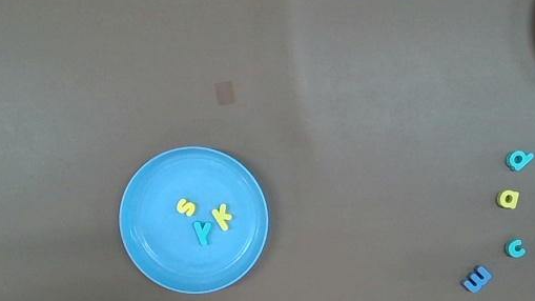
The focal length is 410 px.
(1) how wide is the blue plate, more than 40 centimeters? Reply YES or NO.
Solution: NO
